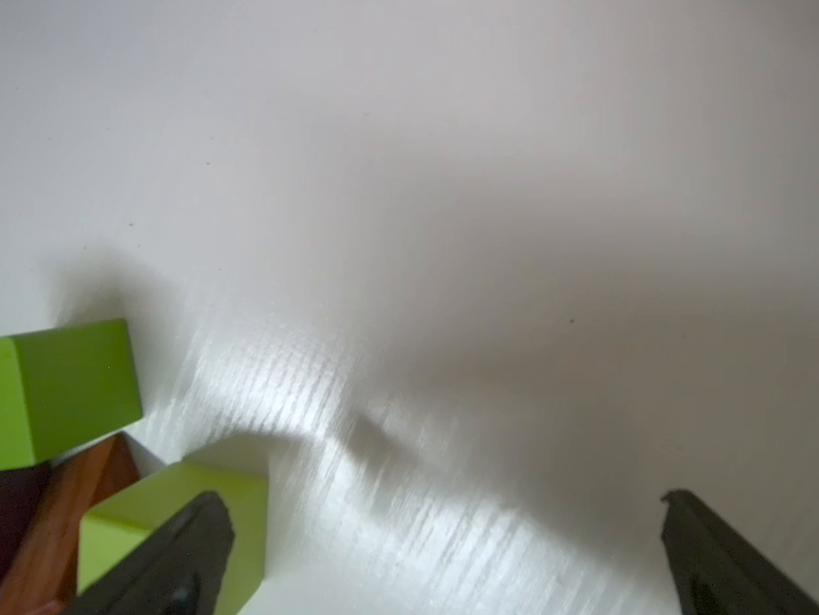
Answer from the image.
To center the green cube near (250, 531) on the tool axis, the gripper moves 1.9 in left and 0.9 in down.
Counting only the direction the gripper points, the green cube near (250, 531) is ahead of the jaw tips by 0.5 in.
